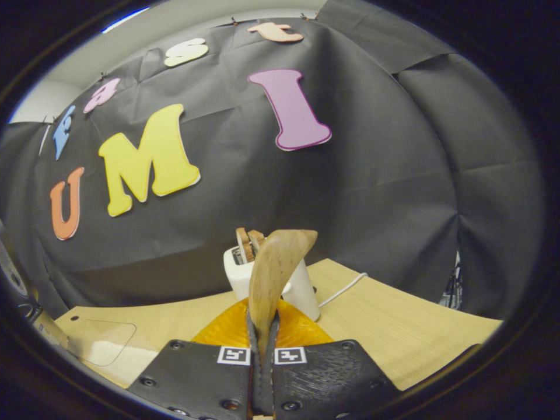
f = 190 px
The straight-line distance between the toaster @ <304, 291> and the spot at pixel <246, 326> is 21.0 centimetres.
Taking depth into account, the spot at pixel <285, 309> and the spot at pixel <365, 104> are 66.4 centimetres apart.
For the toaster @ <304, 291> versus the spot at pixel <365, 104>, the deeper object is the spot at pixel <365, 104>.
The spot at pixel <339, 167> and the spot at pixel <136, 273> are 73.7 centimetres apart.
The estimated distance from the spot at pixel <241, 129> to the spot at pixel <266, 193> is 22.0 centimetres.
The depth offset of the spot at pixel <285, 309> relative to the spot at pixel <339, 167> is -41.5 centimetres.
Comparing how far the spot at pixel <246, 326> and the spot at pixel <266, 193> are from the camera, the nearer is the spot at pixel <246, 326>.
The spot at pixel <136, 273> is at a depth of 45.8 centimetres.
